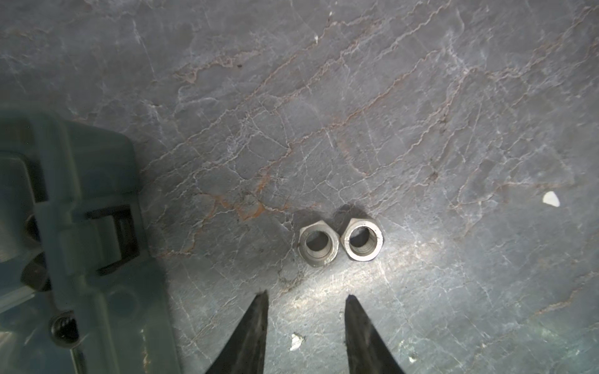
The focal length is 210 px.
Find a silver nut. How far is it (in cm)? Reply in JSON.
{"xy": [319, 257], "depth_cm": 13.2}
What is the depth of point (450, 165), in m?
0.134
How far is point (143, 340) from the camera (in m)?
0.105
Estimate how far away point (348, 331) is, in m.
0.085
